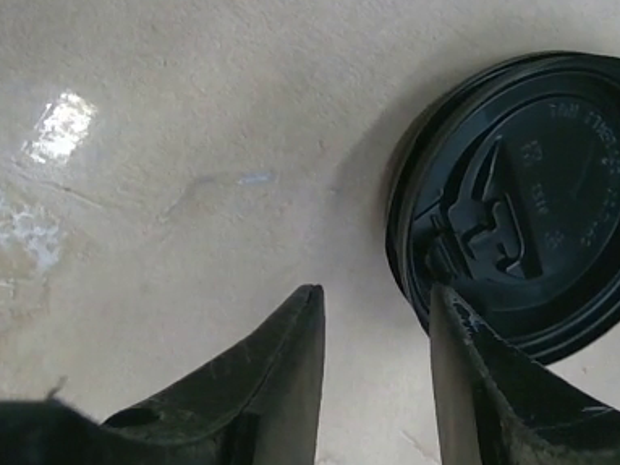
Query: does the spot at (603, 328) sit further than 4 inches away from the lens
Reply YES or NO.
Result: YES.
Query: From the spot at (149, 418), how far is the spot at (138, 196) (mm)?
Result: About 102 millimeters.
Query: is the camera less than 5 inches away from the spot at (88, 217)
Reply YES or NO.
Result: NO.
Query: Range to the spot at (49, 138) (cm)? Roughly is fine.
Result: Maybe 16 centimeters.
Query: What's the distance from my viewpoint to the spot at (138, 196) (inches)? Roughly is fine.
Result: Around 7 inches.
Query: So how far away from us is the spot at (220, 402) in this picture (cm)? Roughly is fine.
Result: The camera is 8 centimeters from the spot at (220, 402).
